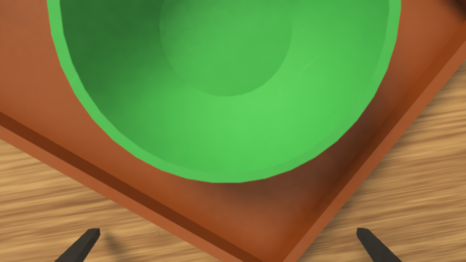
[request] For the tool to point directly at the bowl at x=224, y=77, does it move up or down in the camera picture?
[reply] Up
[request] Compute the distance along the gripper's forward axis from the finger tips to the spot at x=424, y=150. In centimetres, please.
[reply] About 0.9 cm
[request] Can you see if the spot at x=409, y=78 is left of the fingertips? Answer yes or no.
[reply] No
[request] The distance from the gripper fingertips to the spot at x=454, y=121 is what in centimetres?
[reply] About 10.3 cm
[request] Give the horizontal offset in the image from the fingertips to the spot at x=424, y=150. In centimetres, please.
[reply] Right by 8.2 cm
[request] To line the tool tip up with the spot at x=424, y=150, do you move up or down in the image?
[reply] Up
